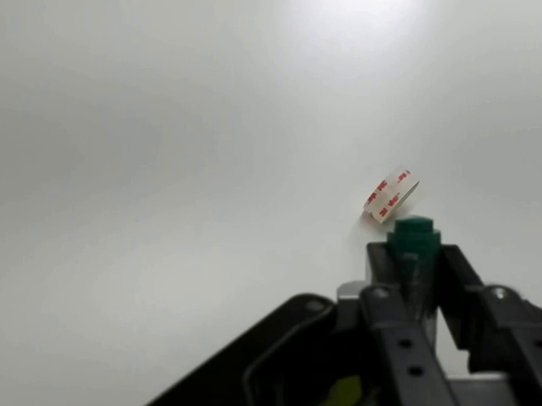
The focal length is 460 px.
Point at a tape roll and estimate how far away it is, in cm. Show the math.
Location: (396, 187)
Opposite edges: (371, 214), (410, 171)
Size in the image = sqrt((410 - 371)^2 + (214 - 171)^2) = 58 px
Physical size: about 4.2 cm
Depth = focal length * physical size / size in the image = 460 * 4.2 / 58 = 33.3 cm
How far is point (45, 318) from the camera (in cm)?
25.0
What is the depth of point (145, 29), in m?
0.38
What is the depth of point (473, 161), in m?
0.42
